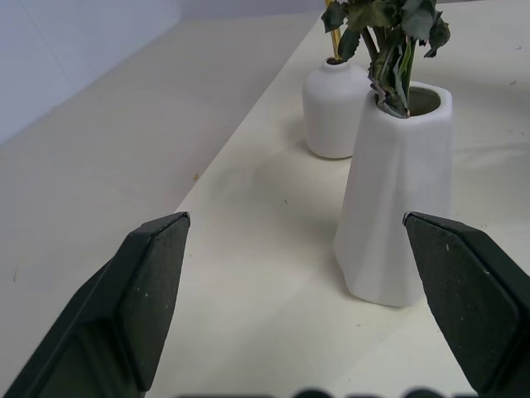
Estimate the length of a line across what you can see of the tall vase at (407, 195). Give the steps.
Real span ≈ 5.5 cm
Edge pixels: (347, 182), (449, 204)
Span in the image = sqrt((449 - 347)^2 + (204 - 182)^2) = 104 px
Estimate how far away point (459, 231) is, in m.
0.077
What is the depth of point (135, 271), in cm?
6.5
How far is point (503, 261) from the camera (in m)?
0.067
